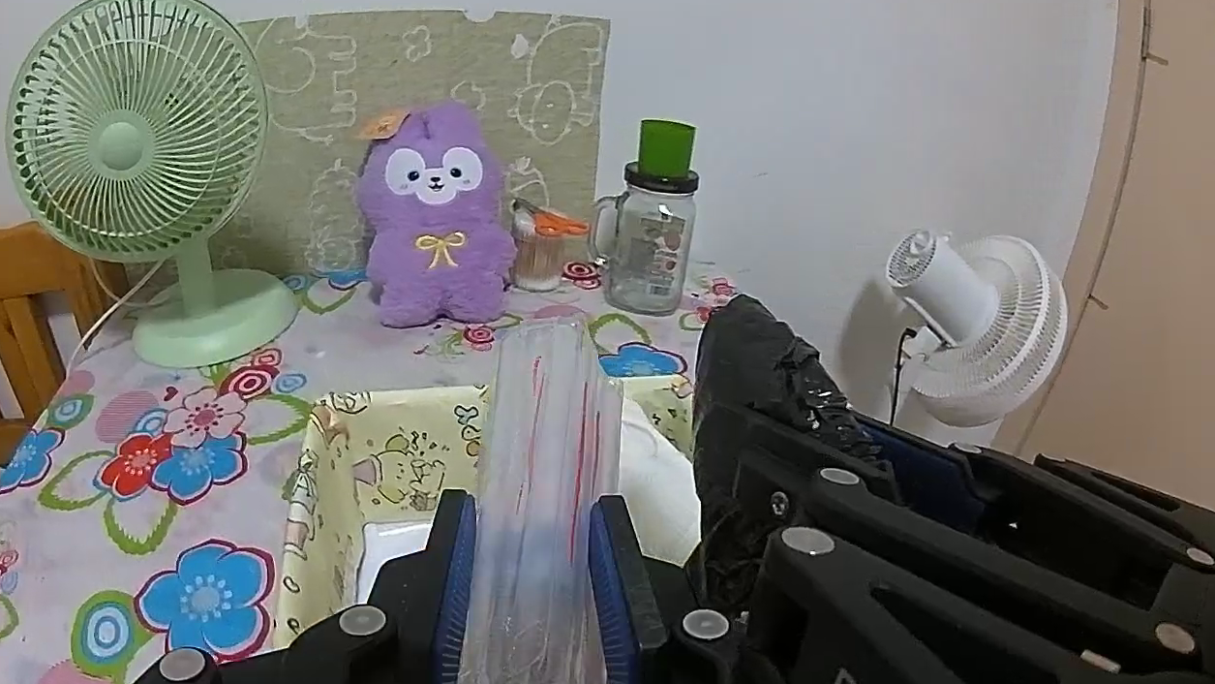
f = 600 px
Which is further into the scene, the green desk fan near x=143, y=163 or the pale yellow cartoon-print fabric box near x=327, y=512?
the green desk fan

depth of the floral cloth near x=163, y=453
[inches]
14.6 in

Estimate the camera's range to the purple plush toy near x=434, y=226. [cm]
51.6 cm

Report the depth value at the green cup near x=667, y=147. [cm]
50.5 cm

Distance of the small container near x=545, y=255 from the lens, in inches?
23.4 in

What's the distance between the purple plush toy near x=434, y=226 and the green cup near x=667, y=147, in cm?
22.1 cm

